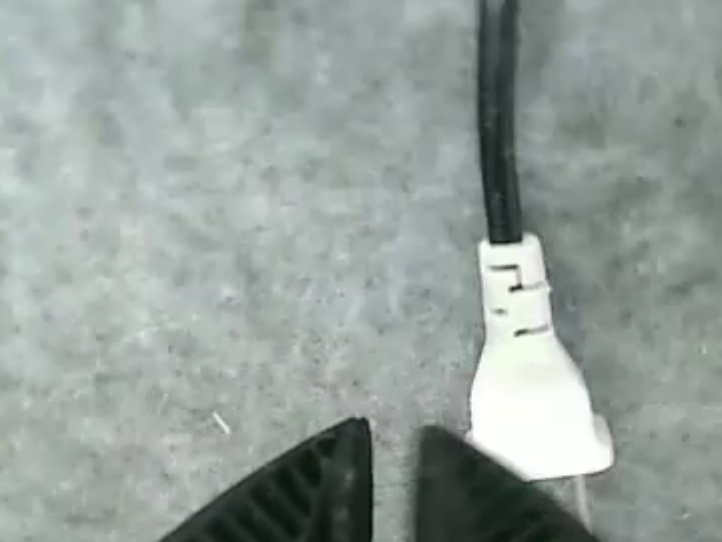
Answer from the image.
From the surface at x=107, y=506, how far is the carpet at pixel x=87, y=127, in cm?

About 7.0 cm, straight-line.

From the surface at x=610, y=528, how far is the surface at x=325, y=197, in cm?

About 8.0 cm, straight-line.

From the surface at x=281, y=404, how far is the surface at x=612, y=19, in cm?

About 8.2 cm, straight-line.

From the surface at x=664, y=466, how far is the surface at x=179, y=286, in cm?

About 8.8 cm, straight-line.

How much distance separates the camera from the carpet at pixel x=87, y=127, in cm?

14.0 cm.

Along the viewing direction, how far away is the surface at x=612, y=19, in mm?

Somewhere near 126 mm.

